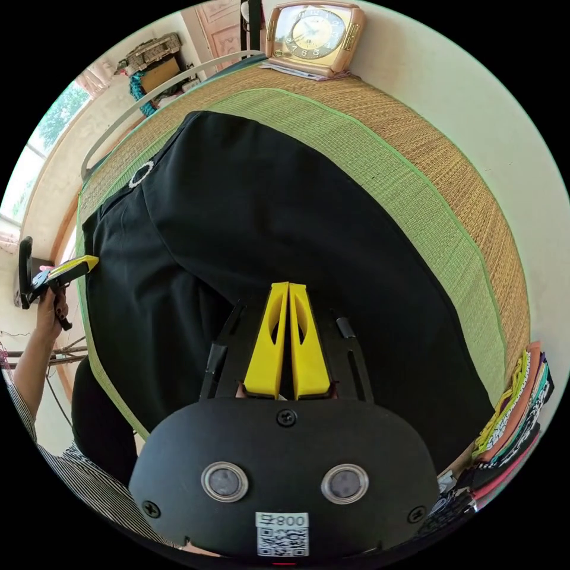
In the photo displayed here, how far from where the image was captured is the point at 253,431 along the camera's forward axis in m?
0.040

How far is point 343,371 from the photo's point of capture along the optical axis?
0.211ft

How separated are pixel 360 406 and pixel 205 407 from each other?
5.3cm

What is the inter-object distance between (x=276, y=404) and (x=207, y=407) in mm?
24

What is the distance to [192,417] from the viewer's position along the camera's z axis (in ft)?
0.133

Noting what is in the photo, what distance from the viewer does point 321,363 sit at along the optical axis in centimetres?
6.8

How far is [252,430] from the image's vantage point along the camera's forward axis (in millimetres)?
40

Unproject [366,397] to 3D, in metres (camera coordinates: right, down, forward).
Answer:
(0.032, 0.044, 0.055)

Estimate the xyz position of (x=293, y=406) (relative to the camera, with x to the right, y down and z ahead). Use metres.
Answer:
(0.002, 0.039, 0.047)

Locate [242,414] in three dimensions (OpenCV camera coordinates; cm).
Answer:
(-1.5, 4.1, 4.4)

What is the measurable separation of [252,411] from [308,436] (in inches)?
0.77

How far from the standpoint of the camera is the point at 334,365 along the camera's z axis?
6.7cm

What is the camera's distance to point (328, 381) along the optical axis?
0.199 feet

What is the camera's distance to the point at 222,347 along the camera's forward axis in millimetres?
73

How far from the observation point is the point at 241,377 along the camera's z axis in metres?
0.062

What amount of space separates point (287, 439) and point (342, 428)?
0.018 m
